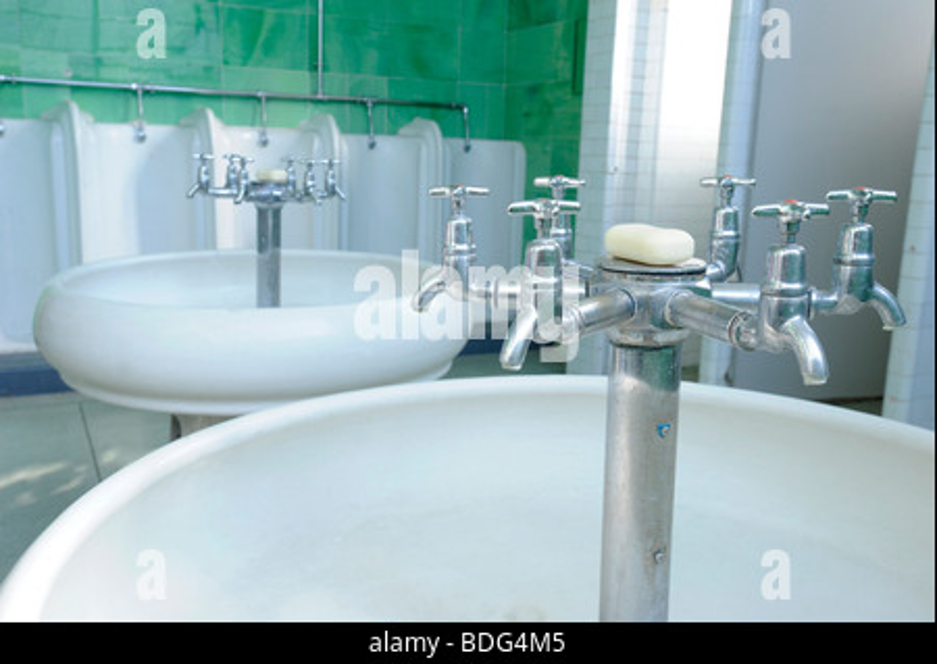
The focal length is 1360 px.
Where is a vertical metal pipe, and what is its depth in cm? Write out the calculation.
Position in the image: (640, 483)
Endpoints: (631, 621), (646, 348)
Apparent size = sqrt((646 - 631)^2 + (621 - 348)^2) = 273 px
True size: about 27.8 cm
Depth = focal length * true size / apparent size = 1360 * 27.8 / 273 = 138.5 cm
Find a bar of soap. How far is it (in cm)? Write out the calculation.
Position in the image: (648, 244)
Endpoints: (606, 240), (694, 248)
Apparent size = sqrt((694 - 606)^2 + (248 - 240)^2) = 88 px
True size: about 8.6 cm
Depth = focal length * true size / apparent size = 1360 * 8.6 / 88 = 132.9 cm
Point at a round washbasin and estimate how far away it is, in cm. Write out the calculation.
Position in the image: (238, 340)
Endpoints: (38, 332), (463, 336)
Apparent size = sqrt((463 - 38)^2 + (336 - 332)^2) = 425 px
True size: about 84.0 cm
Depth = focal length * true size / apparent size = 1360 * 84.0 / 425 = 268.8 cm
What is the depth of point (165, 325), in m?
2.61
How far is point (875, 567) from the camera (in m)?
1.50
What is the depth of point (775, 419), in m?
1.69
